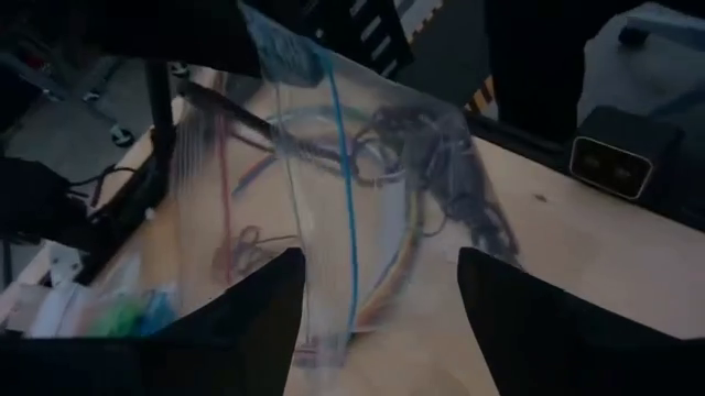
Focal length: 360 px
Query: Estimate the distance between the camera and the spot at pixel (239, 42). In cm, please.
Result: The depth is 11.2 centimeters.
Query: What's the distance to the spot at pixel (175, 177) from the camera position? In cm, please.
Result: 49.0 centimeters or so.
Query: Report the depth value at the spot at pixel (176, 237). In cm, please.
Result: 43.6 centimeters or so.
